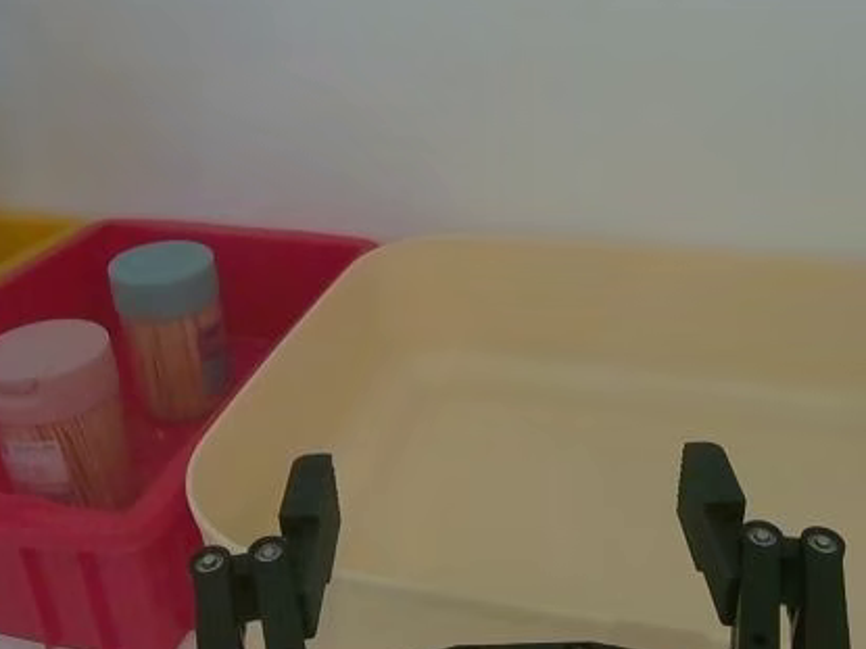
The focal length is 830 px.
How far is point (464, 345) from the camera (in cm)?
46.3
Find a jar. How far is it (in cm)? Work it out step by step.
Position in the image: (165, 282)
Endpoints: (157, 242), (186, 417)
Size in pixels = √((186 - 157)² + (417 - 242)²) = 177 px
Physical size ≈ 8.9 cm
Depth = focal length · physical size / size in pixels = 830 · 8.9 / 177 = 41.7 cm
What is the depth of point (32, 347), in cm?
32.6
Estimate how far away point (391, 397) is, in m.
0.437
